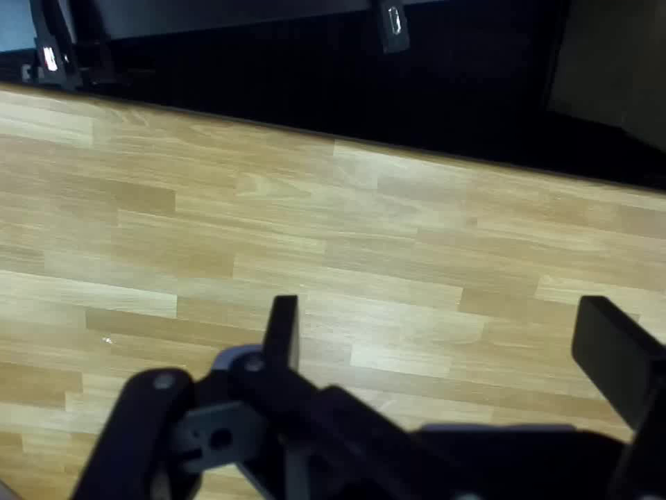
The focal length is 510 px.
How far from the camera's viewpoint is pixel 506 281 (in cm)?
49.9

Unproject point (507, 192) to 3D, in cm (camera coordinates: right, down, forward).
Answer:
(16.1, -5.3, 46.6)

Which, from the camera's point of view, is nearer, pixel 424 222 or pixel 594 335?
pixel 594 335

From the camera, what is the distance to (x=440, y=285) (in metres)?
0.500

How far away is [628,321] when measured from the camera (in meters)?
0.136

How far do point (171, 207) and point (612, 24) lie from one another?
76.6 cm

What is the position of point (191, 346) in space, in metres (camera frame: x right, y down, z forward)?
(-0.145, 0.099, 0.525)

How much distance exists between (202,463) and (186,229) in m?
0.387

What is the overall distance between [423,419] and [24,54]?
514mm

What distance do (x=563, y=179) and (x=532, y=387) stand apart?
0.228 metres

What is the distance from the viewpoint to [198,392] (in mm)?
113

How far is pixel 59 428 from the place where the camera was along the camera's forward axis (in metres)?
0.560

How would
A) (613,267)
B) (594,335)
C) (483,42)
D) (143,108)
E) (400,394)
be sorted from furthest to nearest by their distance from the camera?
(483,42) > (400,394) > (613,267) > (143,108) > (594,335)

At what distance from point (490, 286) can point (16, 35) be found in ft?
1.531

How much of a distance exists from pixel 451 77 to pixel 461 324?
0.799 meters

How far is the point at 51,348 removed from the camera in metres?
0.525

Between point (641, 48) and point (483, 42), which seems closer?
point (641, 48)

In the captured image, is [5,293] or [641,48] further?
[641,48]

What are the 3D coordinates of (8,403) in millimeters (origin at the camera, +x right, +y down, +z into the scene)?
(-344, 163, 548)

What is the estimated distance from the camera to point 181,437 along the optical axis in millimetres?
105

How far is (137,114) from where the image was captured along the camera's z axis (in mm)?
443

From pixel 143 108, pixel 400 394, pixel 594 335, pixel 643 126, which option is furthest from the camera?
pixel 643 126

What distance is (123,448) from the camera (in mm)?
89
